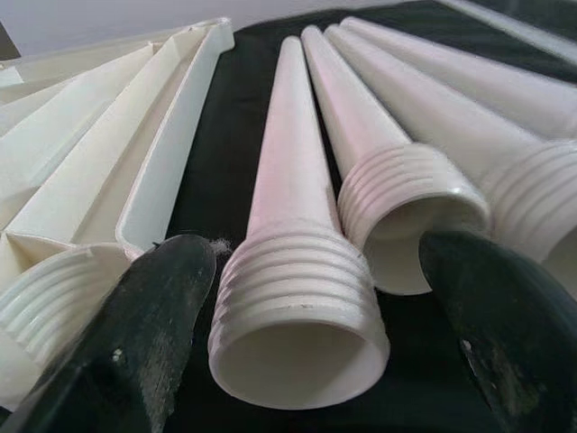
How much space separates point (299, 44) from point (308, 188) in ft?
0.944

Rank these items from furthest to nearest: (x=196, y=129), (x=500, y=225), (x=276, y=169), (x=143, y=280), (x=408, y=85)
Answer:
(x=196, y=129) → (x=408, y=85) → (x=276, y=169) → (x=500, y=225) → (x=143, y=280)

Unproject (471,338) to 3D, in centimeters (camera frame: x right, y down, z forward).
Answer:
(3.9, 2.7, 7.7)

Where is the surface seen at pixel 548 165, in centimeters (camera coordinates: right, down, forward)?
(7.6, -1.3, 10.6)

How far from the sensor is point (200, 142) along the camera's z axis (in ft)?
0.950

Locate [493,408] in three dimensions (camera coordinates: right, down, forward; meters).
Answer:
(0.039, 0.038, 0.068)

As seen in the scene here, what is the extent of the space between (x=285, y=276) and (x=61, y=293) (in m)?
0.084

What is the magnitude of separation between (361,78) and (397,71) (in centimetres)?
3.6

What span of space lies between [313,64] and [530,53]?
0.732 ft

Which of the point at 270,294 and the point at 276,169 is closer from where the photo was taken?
the point at 270,294

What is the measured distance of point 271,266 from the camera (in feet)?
0.316

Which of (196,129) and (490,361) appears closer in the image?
(490,361)

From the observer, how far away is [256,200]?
0.142 m

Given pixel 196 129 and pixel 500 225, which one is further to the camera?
pixel 196 129

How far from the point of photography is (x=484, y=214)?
0.351 ft

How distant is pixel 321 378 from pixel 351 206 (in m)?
0.055

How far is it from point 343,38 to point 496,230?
0.300m

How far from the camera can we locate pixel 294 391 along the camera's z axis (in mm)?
95

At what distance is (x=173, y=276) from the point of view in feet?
0.239

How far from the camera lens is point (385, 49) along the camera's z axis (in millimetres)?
315

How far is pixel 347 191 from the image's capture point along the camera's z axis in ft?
0.418

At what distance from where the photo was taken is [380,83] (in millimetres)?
242

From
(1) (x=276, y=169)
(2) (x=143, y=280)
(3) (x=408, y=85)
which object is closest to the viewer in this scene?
(2) (x=143, y=280)
